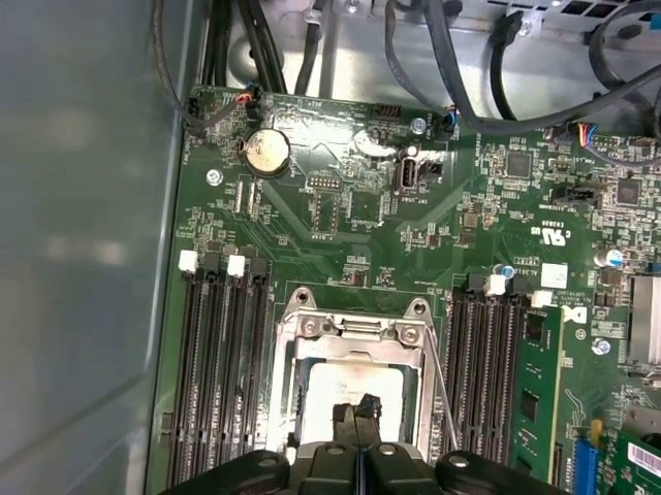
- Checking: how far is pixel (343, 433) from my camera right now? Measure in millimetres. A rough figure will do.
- About 131 millimetres.
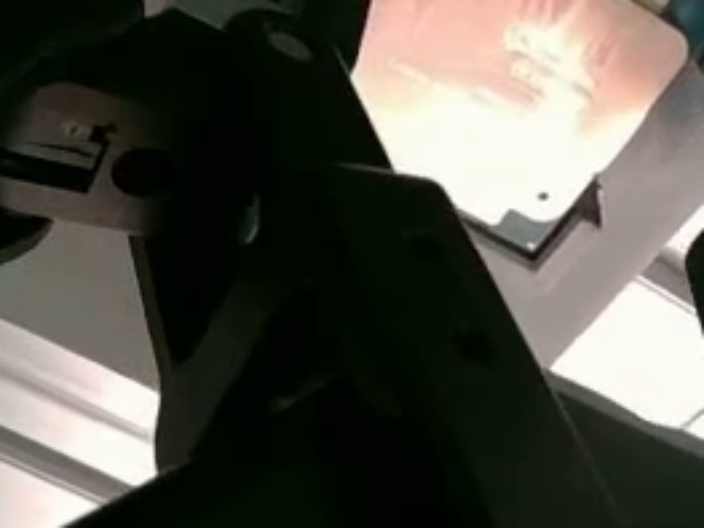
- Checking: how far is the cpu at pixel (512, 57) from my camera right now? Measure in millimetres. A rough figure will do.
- About 146 millimetres.
